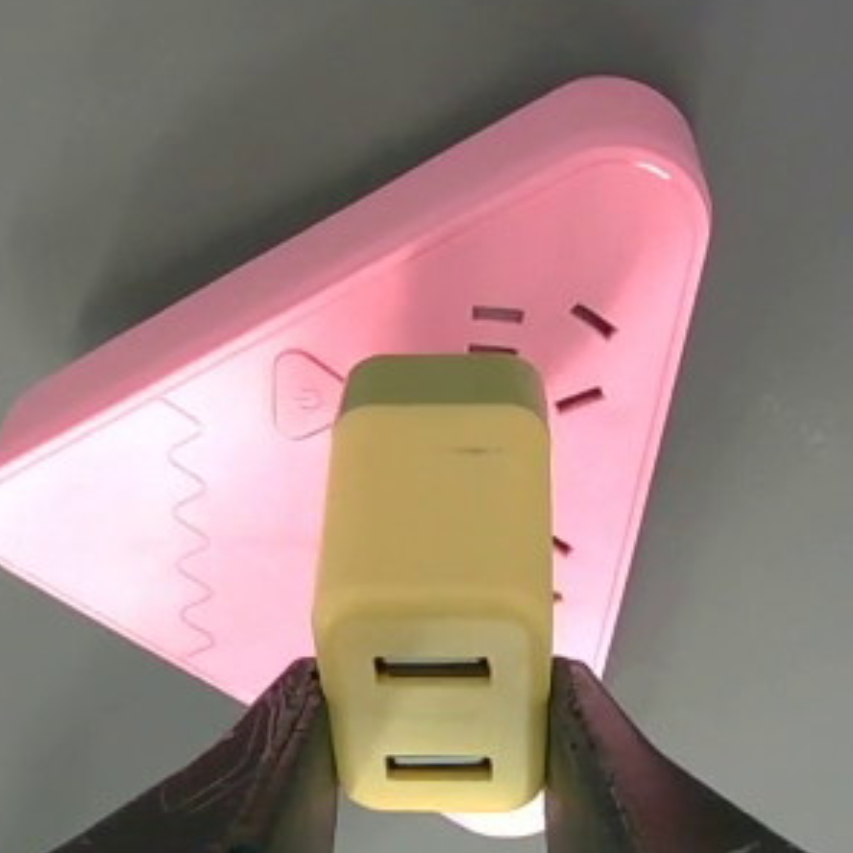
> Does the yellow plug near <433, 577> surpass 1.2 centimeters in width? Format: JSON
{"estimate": true}
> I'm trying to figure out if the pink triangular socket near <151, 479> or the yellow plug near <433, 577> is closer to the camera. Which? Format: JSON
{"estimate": "yellow plug"}
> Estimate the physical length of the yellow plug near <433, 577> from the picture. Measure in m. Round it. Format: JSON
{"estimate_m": 0.06}
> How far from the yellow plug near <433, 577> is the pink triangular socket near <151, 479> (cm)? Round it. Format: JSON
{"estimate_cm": 8}
